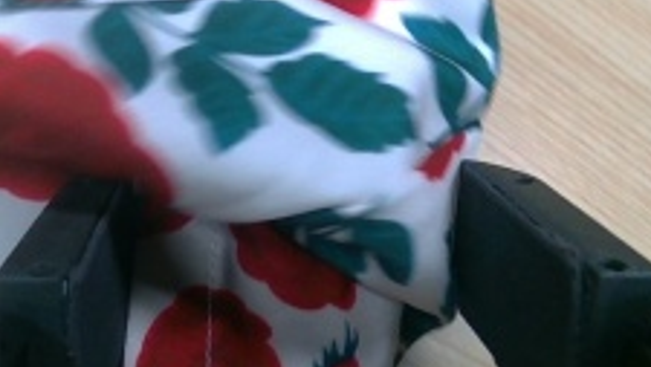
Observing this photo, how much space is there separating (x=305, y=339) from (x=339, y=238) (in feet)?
0.058

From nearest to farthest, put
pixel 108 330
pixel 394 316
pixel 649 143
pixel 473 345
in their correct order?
pixel 108 330, pixel 394 316, pixel 473 345, pixel 649 143

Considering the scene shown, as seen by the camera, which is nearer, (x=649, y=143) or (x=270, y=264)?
(x=270, y=264)

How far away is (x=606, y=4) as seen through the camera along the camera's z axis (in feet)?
0.536

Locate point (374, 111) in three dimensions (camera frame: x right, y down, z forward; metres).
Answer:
(0.006, -0.010, 0.085)

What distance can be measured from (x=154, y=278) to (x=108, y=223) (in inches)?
0.71

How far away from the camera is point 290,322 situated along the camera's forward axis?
0.305 feet

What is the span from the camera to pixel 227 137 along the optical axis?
77mm

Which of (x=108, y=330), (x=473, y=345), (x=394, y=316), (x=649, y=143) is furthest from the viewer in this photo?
(x=649, y=143)

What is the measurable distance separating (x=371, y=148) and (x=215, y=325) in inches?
1.33

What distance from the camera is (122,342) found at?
0.085m

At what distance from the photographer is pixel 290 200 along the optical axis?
0.263 ft

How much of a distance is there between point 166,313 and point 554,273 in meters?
0.051

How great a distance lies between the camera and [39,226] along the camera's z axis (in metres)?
0.071

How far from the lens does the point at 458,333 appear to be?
0.405 ft

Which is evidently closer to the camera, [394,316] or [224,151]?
[224,151]

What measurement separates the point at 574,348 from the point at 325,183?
3.3cm

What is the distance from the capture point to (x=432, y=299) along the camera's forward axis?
0.095 metres

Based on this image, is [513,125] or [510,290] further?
[513,125]

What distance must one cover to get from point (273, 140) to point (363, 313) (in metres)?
0.033

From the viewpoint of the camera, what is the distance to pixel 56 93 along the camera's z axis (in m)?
0.074

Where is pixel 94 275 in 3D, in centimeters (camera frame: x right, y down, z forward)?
(-2.6, 1.1, 6.9)

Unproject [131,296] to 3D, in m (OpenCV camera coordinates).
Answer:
(-0.028, 0.016, 0.089)
